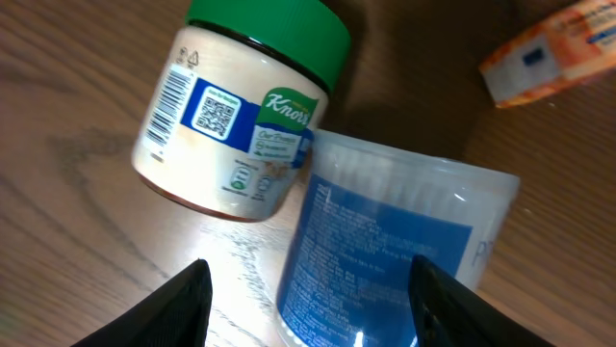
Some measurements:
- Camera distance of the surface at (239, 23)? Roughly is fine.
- It's roughly 10 centimetres from the lens.
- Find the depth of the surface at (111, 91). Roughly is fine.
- It's roughly 17 centimetres from the lens.
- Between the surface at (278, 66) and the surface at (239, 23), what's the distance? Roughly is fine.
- Roughly 2 centimetres.
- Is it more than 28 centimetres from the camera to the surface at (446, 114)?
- no
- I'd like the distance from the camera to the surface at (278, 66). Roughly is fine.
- The depth is 11 centimetres.
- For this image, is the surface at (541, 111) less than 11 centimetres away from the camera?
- no
